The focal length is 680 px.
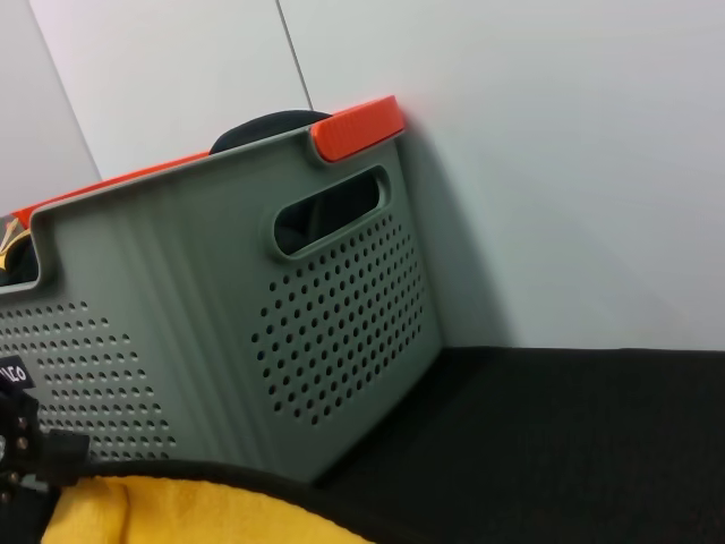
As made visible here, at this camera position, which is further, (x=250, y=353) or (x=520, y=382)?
(x=520, y=382)

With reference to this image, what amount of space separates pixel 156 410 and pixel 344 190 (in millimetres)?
174

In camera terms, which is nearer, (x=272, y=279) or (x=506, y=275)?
(x=272, y=279)

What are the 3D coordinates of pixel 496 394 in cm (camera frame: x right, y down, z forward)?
(8.4, 8.0, 45.6)

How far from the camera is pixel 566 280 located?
0.48 metres

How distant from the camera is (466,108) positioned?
47.6 centimetres

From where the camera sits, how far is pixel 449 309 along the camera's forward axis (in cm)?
55.2

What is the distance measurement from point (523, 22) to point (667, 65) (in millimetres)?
91

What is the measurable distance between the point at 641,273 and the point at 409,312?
158mm

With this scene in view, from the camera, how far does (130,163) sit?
77.0 centimetres

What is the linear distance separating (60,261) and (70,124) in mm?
518

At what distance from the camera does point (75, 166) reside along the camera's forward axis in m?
0.82

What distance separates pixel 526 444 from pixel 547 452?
15 mm

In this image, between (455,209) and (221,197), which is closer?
(221,197)

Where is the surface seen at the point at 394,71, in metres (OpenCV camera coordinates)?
(0.018, -0.147, 0.501)

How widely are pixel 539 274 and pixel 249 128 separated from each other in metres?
0.23

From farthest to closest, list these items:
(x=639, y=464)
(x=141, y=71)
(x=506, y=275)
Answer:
(x=141, y=71) > (x=506, y=275) > (x=639, y=464)

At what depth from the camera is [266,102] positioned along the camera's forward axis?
59.6 centimetres

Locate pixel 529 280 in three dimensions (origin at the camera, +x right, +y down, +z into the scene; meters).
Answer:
(0.116, 0.005, 0.497)

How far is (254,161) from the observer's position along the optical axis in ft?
1.20

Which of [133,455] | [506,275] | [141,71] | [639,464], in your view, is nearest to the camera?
[639,464]

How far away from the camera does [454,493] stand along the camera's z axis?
36.1 centimetres

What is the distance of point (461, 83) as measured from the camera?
0.47 metres
